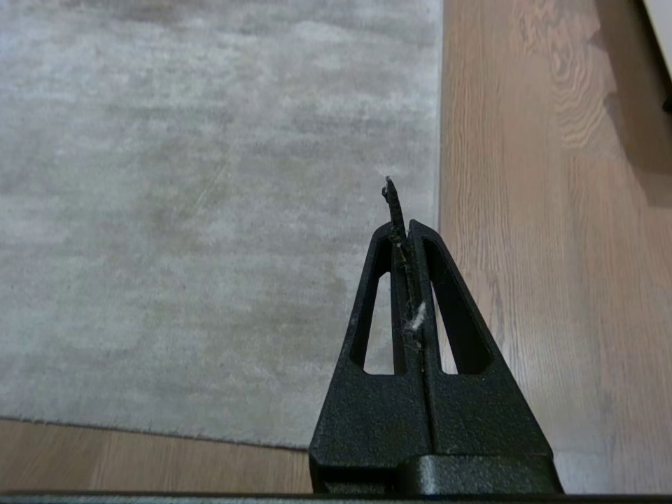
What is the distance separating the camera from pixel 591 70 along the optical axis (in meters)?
1.079

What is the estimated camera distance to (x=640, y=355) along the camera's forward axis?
28.43 inches

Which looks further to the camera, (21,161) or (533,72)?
(533,72)

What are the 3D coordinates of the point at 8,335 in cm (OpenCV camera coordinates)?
(-55.1, 14.2, 79.0)

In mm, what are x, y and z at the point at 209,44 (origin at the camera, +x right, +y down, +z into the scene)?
(-312, -515, 1148)

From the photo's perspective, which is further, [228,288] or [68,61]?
[68,61]

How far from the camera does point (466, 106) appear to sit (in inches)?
40.34

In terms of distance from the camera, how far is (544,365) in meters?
0.724

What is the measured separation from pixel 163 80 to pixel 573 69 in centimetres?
99.2

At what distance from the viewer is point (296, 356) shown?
29.33 inches

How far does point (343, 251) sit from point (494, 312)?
0.961 feet

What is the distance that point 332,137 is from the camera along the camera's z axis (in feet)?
3.219

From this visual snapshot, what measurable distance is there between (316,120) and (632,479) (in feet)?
2.887

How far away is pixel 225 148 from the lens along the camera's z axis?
977 mm

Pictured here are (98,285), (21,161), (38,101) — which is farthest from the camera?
(38,101)

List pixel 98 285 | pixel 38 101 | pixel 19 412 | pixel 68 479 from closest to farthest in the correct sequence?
pixel 68 479 → pixel 19 412 → pixel 98 285 → pixel 38 101

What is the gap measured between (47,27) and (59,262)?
0.714m

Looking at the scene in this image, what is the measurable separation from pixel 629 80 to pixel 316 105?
2.521 feet

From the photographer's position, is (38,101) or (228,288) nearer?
(228,288)

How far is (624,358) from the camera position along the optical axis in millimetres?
721

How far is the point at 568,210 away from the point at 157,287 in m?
0.798

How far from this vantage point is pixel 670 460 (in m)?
0.641

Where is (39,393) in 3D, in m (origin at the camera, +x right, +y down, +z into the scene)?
(-0.474, 0.228, 0.746)
